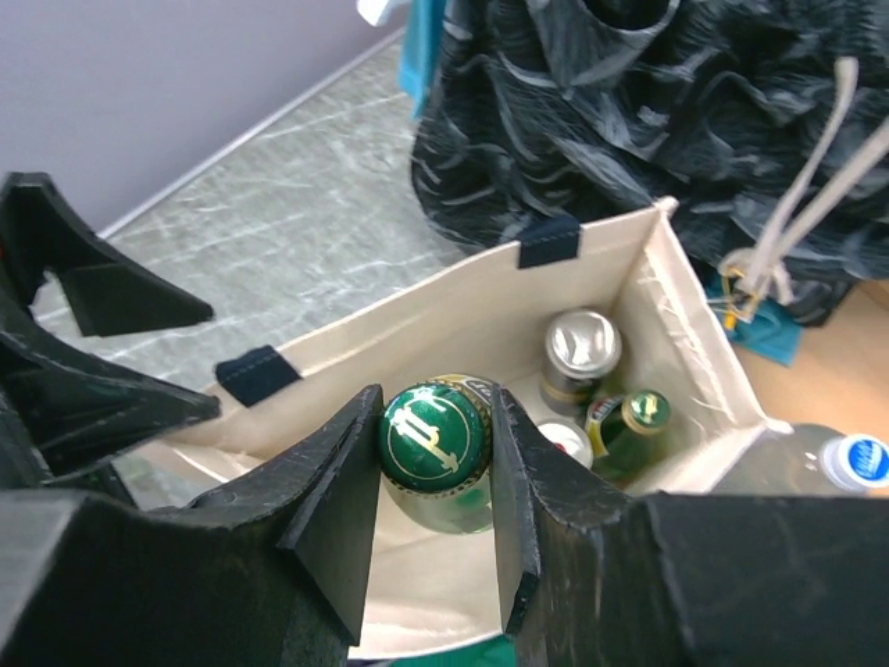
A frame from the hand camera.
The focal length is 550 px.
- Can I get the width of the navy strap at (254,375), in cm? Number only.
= 3.7
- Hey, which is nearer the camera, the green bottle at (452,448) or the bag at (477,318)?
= green bottle
